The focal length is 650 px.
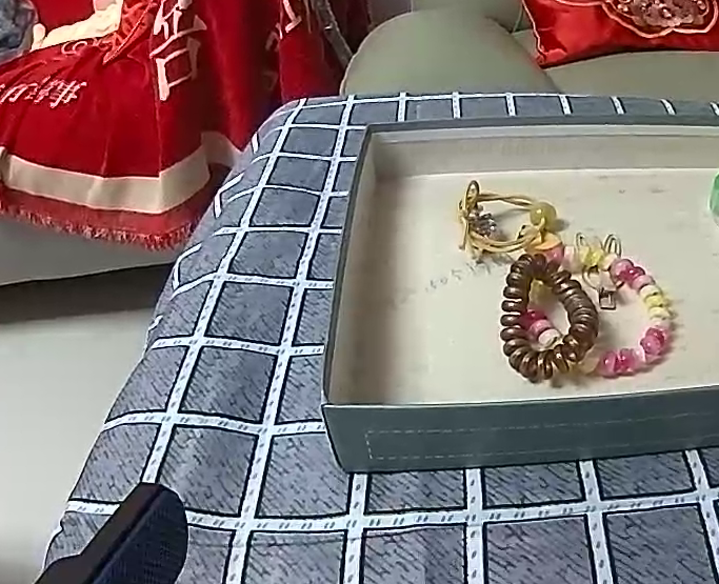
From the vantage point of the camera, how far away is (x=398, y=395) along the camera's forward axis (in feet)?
0.793

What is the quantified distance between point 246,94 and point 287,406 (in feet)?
2.227

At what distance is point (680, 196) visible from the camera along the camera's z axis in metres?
0.326

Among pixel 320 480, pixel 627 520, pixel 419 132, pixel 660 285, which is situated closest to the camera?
pixel 627 520

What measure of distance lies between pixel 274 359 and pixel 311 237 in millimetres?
85

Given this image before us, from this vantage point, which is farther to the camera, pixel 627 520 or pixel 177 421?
pixel 177 421

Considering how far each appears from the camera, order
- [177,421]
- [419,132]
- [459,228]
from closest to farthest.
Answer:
[177,421], [459,228], [419,132]

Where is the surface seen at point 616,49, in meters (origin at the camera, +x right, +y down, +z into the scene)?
(0.342, -0.336, 0.796)

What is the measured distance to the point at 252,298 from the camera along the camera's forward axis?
0.302 meters

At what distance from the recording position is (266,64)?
837mm

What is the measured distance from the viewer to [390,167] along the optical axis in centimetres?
37.4

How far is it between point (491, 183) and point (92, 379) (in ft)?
3.200

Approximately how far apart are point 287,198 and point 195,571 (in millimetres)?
224

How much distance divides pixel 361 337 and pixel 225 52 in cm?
67.0

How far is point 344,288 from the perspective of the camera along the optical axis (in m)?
0.256

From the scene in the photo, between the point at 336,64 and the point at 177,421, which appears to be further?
the point at 336,64

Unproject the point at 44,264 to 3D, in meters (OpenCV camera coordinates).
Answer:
(-0.562, -0.049, 1.060)

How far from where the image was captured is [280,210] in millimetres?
357

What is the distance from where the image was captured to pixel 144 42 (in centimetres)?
93.2

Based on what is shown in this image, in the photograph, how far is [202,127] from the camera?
86.6 cm

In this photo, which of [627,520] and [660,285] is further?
[660,285]

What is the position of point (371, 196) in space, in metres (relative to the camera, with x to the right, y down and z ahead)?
(0.006, -0.052, 0.353)

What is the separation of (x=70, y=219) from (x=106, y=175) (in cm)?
11.0
